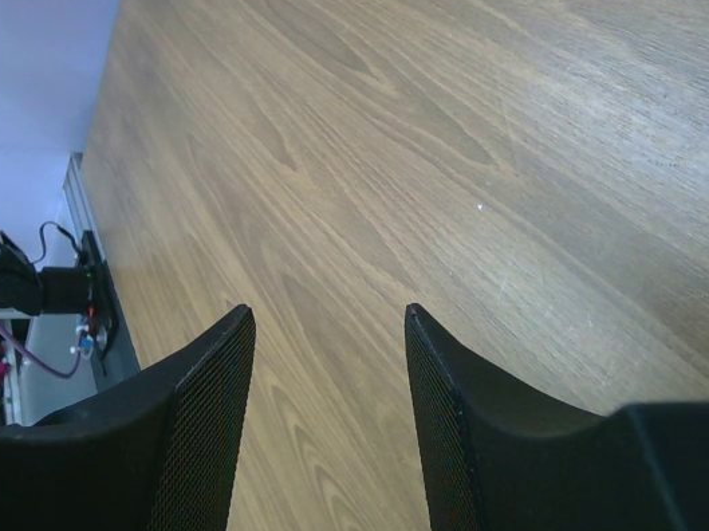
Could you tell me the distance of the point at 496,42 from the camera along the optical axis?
233 millimetres

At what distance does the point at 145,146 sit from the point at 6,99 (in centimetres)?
34.9

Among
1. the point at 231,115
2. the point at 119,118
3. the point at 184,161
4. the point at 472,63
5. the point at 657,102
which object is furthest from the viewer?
the point at 119,118

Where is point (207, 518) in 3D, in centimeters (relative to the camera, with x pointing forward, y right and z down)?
(10.1, -2.8, 4.8)

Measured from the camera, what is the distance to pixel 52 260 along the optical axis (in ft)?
3.081

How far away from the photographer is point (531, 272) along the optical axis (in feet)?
0.714

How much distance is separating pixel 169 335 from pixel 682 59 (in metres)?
0.461

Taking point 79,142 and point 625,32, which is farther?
point 79,142

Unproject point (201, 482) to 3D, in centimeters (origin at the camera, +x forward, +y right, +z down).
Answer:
(9.8, -2.8, 4.0)

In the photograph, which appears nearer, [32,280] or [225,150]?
[225,150]

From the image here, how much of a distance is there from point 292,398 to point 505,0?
0.258 metres

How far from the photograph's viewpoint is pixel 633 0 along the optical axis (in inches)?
7.43

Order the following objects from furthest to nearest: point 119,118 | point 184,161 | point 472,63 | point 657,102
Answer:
point 119,118 > point 184,161 > point 472,63 > point 657,102

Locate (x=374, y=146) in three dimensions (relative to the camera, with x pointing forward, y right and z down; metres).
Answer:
(0.294, 0.011, -0.067)

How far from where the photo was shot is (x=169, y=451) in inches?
3.20

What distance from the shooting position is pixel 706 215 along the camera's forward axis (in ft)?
0.557

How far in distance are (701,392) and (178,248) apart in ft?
1.426

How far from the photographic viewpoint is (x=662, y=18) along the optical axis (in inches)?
7.13

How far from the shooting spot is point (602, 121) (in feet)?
0.645

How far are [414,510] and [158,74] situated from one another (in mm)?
508

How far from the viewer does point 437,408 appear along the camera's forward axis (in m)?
0.099

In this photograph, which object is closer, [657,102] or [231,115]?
[657,102]

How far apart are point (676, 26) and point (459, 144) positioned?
0.318 ft
